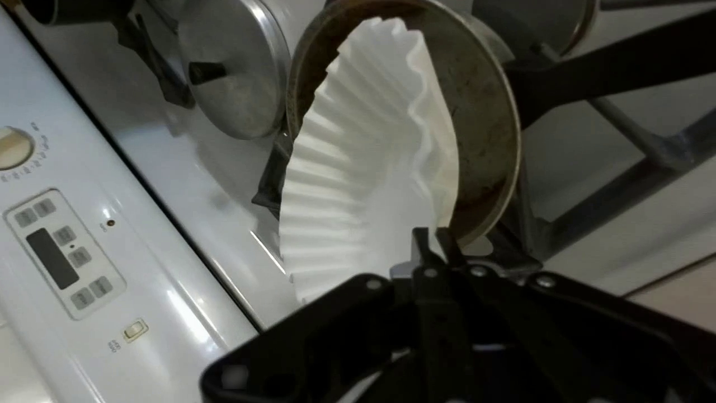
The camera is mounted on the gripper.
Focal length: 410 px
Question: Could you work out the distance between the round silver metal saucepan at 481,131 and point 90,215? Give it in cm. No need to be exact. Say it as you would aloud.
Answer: forty-one centimetres

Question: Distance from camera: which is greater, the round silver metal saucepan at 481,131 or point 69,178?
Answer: point 69,178

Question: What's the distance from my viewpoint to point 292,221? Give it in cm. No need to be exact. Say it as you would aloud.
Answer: twenty-three centimetres

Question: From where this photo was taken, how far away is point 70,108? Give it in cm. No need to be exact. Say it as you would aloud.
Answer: forty-nine centimetres

